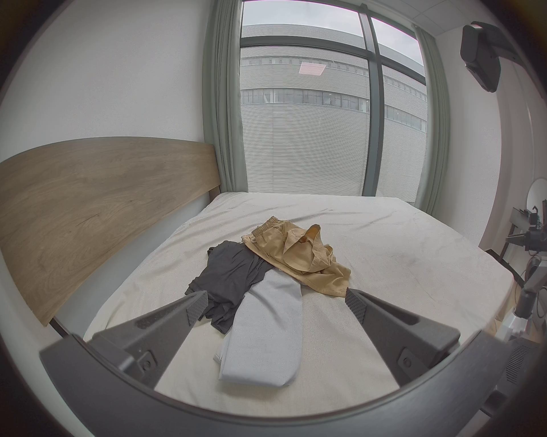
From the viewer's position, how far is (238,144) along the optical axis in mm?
1220

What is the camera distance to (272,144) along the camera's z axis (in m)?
1.397

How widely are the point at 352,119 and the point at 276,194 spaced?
116.0 cm

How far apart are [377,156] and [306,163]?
2.506 feet

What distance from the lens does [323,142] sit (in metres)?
1.383

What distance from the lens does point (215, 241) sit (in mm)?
612

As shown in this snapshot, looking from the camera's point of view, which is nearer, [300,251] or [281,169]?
[300,251]

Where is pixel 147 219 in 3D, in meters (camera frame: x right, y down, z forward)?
(-0.544, 0.002, 0.516)

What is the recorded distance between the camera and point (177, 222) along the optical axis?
0.799m

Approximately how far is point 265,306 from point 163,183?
725 mm

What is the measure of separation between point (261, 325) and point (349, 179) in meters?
1.677

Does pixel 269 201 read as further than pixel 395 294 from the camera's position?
Yes

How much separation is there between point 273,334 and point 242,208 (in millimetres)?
820

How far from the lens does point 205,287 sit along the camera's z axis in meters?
0.341

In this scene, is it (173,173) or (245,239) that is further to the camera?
(173,173)

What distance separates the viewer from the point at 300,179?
1.531m

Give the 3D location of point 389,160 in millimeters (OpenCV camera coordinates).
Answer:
(1299, -658, 1334)

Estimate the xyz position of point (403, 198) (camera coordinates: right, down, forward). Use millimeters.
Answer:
(1647, -261, 1497)

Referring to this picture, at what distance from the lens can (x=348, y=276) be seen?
432mm

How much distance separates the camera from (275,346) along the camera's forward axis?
241mm

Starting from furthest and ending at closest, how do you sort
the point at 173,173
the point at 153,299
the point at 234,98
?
the point at 234,98, the point at 173,173, the point at 153,299

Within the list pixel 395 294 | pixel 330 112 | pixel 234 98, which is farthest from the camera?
pixel 330 112

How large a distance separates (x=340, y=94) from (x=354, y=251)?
5.206ft
